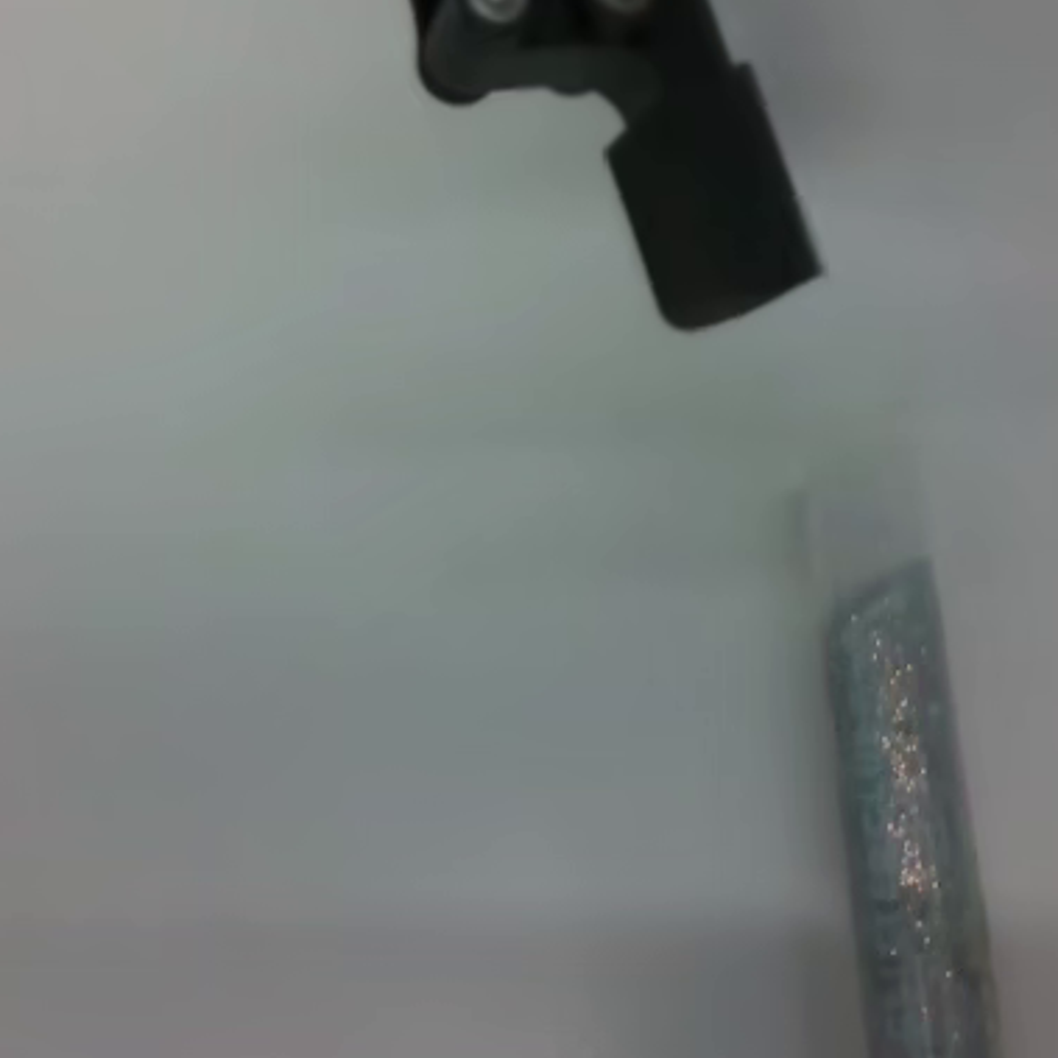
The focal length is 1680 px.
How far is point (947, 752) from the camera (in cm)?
21.1
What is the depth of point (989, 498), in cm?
22.3
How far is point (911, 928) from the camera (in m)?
0.20
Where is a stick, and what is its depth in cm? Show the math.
Position in the image: (905, 869)
Endpoints: (842, 777), (958, 762)
Apparent span = √((958 − 842)² + (777 − 762)²) = 117 px
Actual span ≈ 1.4 cm
Depth = focal length × actual span / apparent span = 1680 × 1.4 / 117 = 20.1 cm
